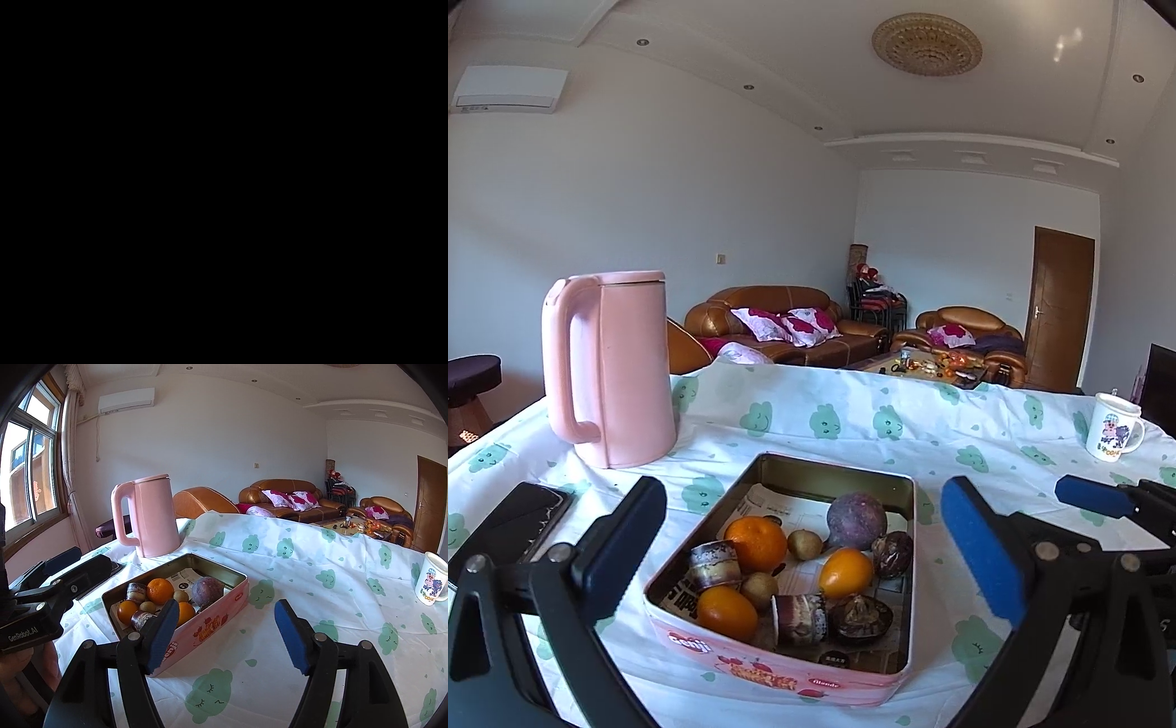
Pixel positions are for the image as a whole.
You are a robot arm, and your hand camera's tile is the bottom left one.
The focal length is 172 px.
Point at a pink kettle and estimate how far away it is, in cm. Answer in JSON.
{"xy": [148, 516], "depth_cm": 40.1}
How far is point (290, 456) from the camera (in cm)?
293.4
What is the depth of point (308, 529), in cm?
40.6
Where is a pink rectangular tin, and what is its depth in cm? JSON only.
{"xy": [212, 621], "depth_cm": 20.9}
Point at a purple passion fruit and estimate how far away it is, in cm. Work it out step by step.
Pixel: (208, 591)
Opposite edges: (193, 600), (219, 581)
Span in pixels = sqrt((219 - 193)^2 + (600 - 581)^2) = 32 px
Actual span: about 4.8 cm
Depth = focal length * actual span / span in pixels = 172 * 4.8 / 32 = 25.8 cm
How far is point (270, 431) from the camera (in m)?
2.543
